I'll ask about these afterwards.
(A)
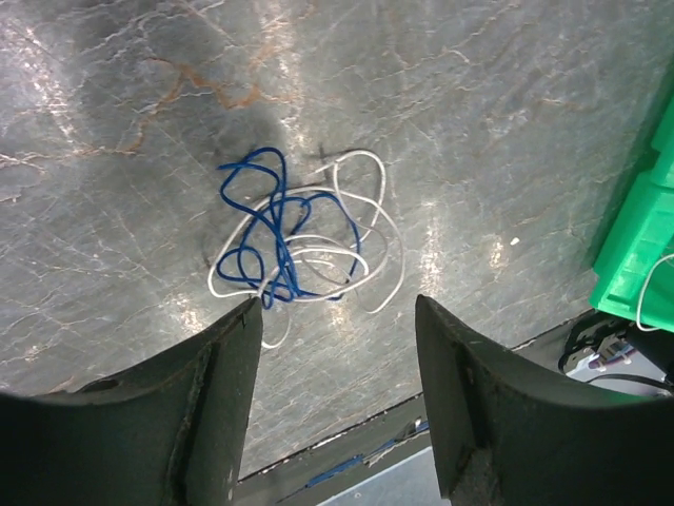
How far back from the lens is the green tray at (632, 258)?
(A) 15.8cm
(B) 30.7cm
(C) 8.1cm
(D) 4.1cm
B
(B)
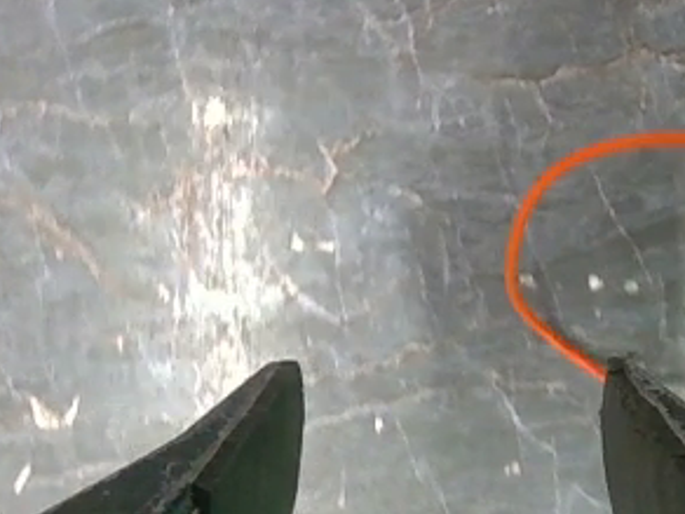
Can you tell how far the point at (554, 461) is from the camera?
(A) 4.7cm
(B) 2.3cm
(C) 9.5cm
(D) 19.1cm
D
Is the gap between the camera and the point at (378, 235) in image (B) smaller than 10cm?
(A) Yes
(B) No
B
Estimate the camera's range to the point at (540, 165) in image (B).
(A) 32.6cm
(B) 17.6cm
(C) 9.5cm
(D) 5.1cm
B
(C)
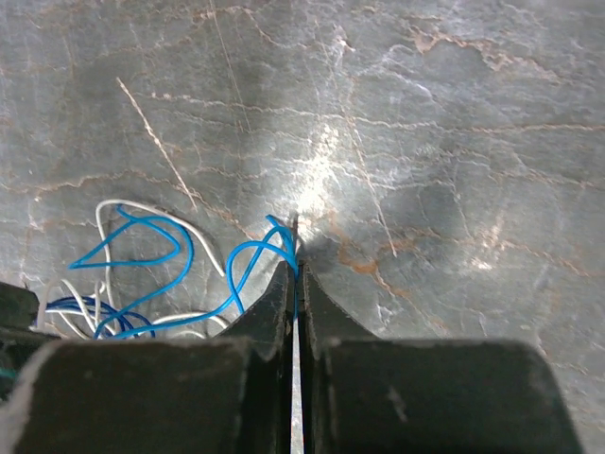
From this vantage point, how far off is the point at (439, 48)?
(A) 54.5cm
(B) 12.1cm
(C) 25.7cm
B
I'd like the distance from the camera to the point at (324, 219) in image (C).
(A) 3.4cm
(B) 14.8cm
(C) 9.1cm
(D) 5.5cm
B
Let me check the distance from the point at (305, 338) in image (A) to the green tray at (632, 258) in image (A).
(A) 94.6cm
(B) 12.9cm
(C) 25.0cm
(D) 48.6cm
C
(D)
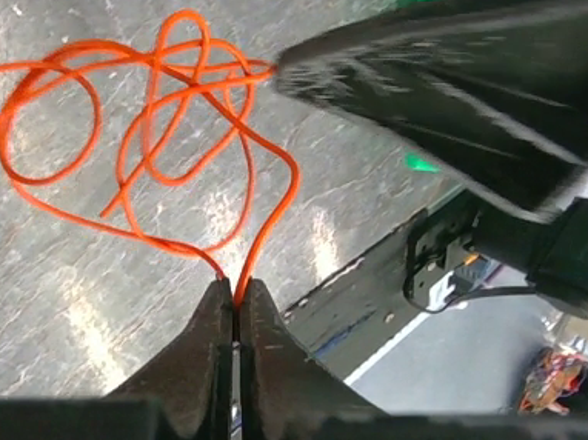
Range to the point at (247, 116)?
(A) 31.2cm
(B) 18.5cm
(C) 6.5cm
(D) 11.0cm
A
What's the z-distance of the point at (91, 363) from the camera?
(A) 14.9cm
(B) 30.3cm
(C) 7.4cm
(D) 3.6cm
B
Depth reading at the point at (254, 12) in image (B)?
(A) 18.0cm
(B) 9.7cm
A
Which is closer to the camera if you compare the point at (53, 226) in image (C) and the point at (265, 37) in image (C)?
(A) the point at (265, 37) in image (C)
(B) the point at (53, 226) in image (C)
A
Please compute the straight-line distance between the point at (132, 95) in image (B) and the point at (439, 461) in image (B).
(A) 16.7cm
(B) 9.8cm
B
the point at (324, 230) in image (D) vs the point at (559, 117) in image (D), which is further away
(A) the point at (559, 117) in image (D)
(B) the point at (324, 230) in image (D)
B
